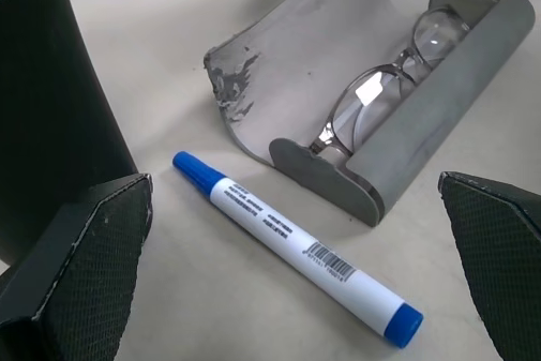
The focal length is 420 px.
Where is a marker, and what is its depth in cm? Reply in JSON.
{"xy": [364, 297], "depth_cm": 14.2}
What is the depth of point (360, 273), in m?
0.149
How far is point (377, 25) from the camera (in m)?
0.269
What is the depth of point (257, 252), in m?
0.178
